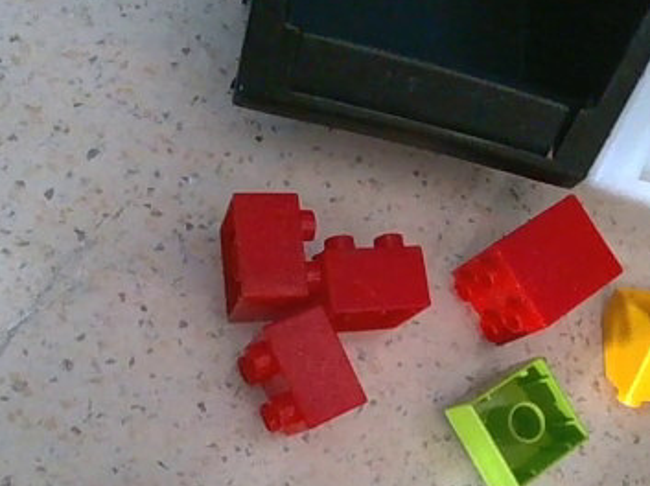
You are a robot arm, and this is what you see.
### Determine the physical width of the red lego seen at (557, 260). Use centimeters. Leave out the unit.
3.1

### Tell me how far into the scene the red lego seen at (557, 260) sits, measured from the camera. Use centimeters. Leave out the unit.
23.1

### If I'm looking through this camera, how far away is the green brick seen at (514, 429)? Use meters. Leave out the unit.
0.231

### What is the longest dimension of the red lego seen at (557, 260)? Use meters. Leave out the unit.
0.048

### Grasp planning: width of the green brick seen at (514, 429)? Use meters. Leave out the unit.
0.036

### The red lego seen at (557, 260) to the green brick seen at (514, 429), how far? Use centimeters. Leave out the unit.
5.6

